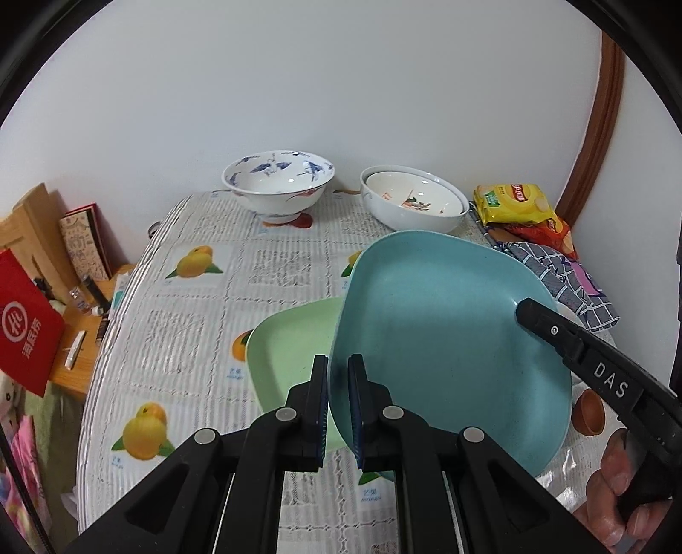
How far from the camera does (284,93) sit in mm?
352

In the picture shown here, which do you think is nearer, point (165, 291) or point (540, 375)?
point (540, 375)

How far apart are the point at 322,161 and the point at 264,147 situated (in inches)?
4.92

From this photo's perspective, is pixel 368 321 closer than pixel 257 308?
Yes

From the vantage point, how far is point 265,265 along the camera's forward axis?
0.339 meters

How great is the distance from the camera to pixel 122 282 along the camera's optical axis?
17.55 inches

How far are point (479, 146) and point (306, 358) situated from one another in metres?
0.542

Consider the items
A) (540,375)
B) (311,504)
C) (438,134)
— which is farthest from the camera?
(438,134)

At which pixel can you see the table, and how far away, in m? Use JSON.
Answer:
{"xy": [192, 307], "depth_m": 0.282}

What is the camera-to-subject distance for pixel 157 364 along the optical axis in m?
0.230

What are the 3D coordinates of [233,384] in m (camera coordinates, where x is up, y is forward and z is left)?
(-0.086, 0.231, 0.100)

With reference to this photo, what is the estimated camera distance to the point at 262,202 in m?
0.333

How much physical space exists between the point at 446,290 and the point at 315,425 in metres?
0.125

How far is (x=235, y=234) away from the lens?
37.8 cm

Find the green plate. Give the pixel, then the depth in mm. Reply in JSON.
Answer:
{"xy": [294, 350], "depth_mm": 252}

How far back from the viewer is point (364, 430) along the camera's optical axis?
0.231 ft

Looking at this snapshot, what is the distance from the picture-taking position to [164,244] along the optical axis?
1.155 ft

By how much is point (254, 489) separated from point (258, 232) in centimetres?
38.4

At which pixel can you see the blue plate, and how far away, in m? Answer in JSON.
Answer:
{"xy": [448, 341], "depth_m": 0.148}

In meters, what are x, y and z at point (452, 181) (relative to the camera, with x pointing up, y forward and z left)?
(0.255, 0.502, -0.255)
